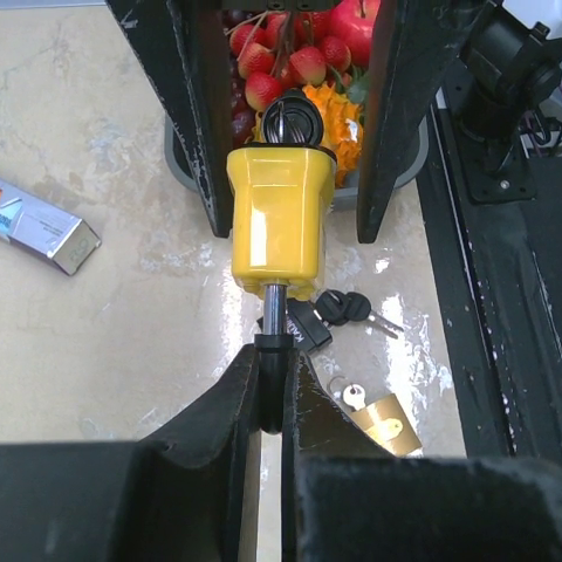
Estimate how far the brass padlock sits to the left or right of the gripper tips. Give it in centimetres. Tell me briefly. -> Approximately 7.9cm right.
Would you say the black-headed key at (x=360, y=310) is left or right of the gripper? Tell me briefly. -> Confirmed: right.
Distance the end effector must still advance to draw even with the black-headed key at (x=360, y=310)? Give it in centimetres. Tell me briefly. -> 18.5cm from the fingertips.
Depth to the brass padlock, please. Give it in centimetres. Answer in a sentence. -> Its depth is about 38.7cm.
